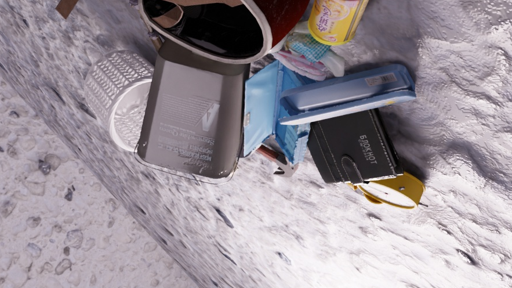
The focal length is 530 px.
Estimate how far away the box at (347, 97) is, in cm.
80.8
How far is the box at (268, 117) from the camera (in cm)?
96.1
